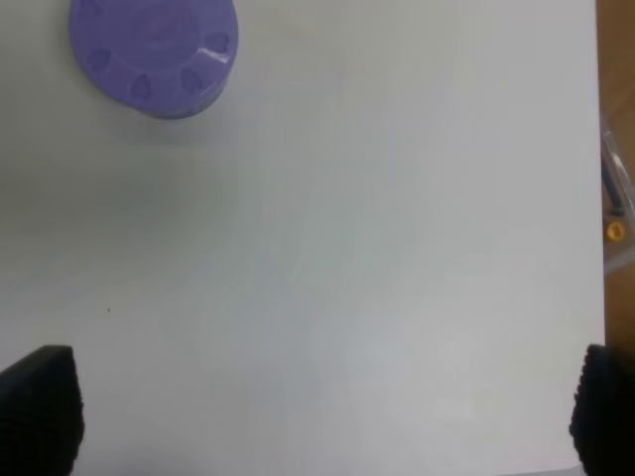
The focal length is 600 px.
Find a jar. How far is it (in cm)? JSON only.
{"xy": [154, 55], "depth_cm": 27.6}
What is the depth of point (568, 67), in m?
0.359
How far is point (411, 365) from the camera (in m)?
0.345
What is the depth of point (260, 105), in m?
0.339
